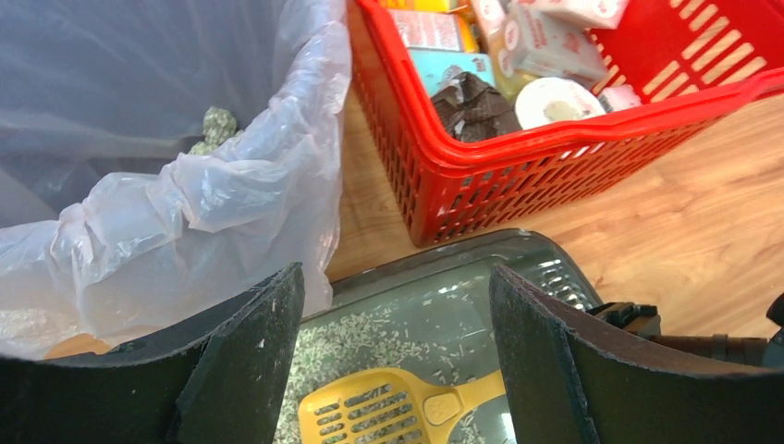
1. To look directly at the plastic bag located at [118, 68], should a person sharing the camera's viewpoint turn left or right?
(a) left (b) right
(a)
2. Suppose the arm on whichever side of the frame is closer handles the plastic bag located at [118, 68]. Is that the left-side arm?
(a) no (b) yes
(b)
